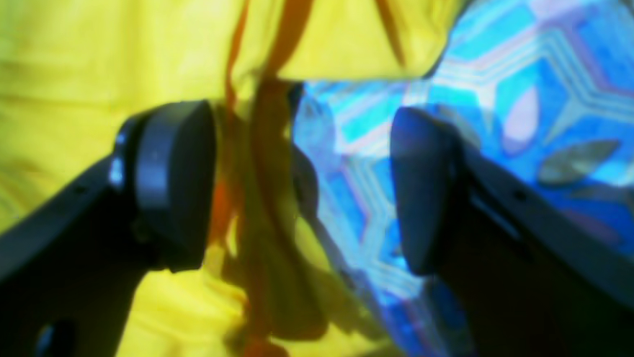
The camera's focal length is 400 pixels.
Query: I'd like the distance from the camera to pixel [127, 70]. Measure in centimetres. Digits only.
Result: 13.0
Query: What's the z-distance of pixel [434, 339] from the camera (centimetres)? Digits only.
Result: 12.2
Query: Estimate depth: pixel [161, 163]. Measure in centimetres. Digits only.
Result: 7.9
